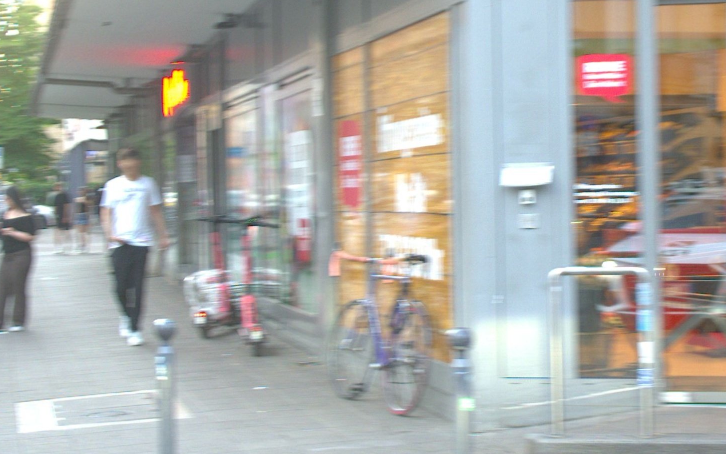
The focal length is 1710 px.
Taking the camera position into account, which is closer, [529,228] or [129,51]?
[529,228]

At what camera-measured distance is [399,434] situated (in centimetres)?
984

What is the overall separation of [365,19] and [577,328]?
408 centimetres

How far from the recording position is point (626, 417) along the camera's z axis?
9.32 m

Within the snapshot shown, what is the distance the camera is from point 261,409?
1124cm

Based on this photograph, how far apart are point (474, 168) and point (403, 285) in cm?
206

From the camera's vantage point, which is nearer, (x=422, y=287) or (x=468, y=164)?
(x=468, y=164)

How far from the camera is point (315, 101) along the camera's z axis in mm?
15081

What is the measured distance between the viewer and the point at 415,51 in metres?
11.4

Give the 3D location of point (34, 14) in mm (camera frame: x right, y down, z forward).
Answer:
(-15159, -9717, 78872)

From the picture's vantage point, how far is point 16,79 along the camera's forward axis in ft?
256

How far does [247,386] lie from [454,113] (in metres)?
3.14

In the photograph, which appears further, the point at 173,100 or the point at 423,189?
the point at 173,100

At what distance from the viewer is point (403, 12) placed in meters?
11.6

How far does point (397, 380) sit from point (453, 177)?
1409mm

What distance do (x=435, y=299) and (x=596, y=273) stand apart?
8.61 feet

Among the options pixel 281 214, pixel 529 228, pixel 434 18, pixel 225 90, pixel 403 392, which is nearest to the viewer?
pixel 529 228

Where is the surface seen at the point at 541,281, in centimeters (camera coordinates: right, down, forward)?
(101, 30, 963)

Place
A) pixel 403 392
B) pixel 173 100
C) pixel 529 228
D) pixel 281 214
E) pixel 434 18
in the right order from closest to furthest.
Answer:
pixel 529 228
pixel 434 18
pixel 403 392
pixel 281 214
pixel 173 100

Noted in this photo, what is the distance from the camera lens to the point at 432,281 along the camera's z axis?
1094cm

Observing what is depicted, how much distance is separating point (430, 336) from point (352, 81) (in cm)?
322

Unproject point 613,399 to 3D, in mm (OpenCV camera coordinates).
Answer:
(1399, 957, 9544)

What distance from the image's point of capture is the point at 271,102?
1762cm
